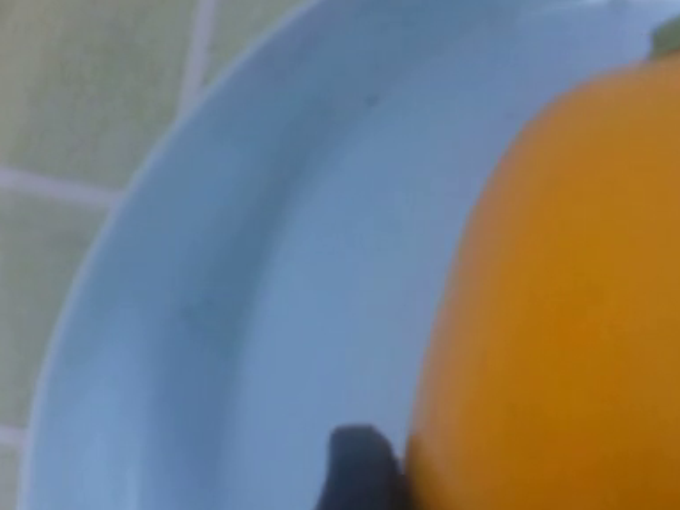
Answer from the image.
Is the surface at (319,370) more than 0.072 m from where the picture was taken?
Yes.

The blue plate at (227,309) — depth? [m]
That's 0.175 m.

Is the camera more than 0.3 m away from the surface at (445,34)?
No.

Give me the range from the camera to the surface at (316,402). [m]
It's roughly 0.178 m from the lens.

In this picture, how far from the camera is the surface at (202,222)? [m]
Approximately 0.172 m.

